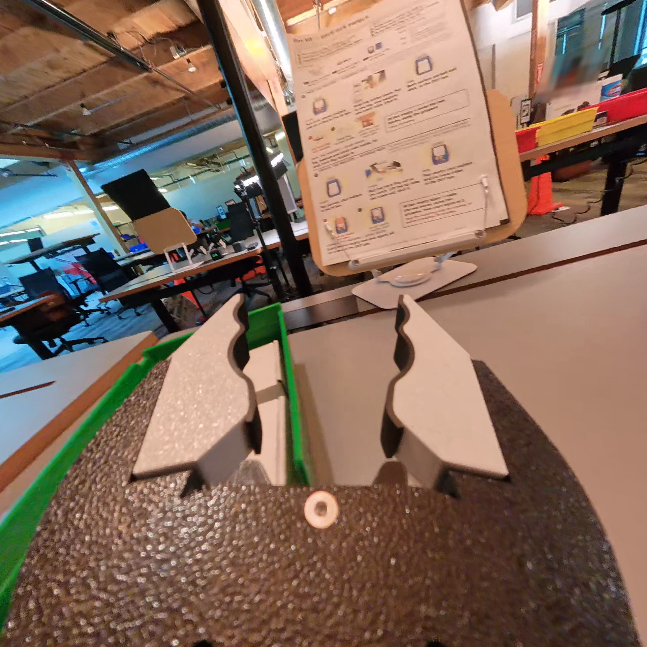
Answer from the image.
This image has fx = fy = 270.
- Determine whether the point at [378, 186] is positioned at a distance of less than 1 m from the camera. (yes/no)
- Yes
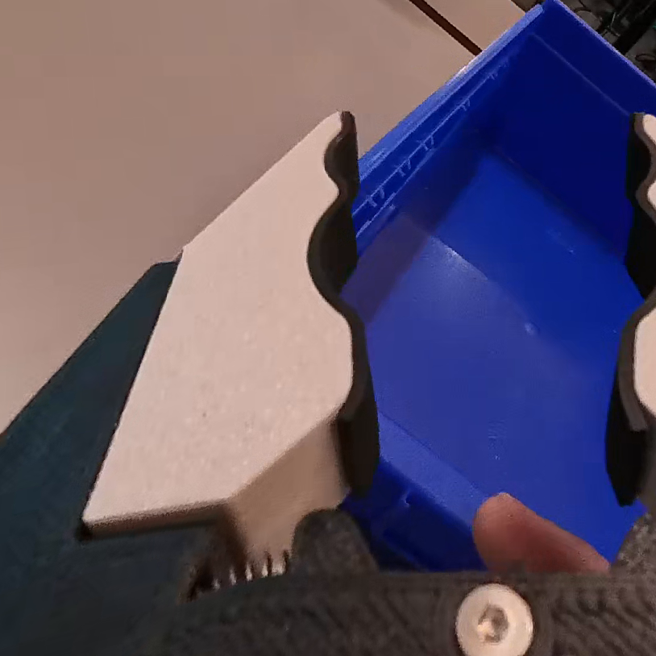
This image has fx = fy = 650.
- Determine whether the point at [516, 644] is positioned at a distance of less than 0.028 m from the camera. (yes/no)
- No
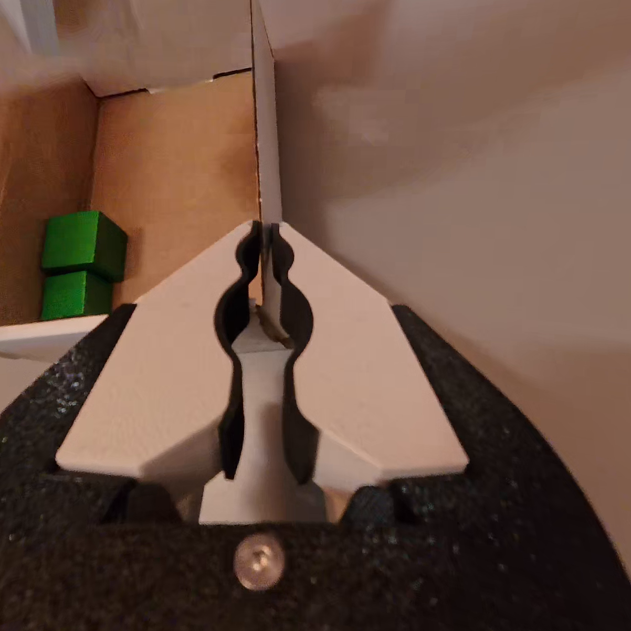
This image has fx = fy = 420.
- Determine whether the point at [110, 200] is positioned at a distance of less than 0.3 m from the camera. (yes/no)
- Yes
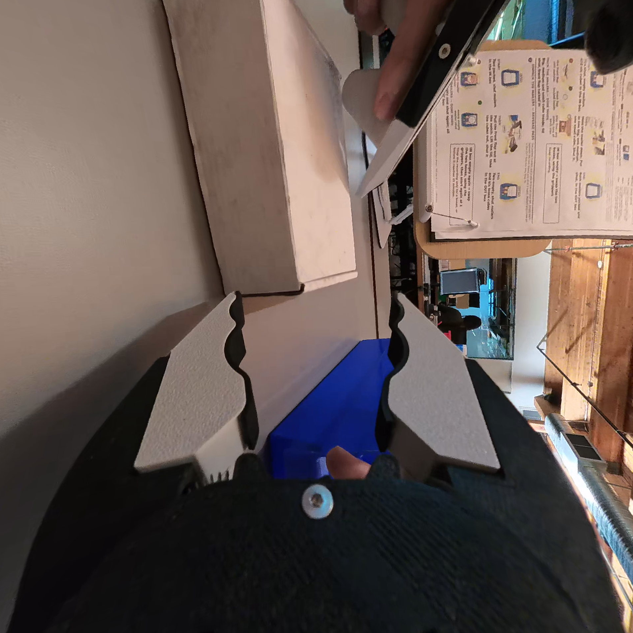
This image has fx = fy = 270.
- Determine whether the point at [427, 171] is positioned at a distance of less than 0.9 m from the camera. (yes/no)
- Yes
